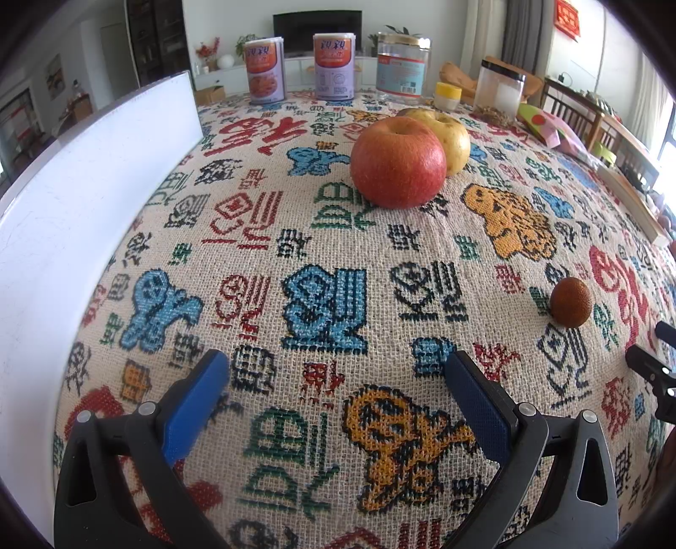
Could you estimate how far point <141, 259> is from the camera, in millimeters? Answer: Roughly 151 mm.
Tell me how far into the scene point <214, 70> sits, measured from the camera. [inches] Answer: 74.4 in from the camera.
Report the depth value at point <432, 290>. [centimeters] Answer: Estimated at 13.5 cm.
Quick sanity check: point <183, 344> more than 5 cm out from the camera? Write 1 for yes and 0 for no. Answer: 1
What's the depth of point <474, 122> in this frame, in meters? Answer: It's about 0.327 m away.
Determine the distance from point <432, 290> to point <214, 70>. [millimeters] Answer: Around 3137 mm.
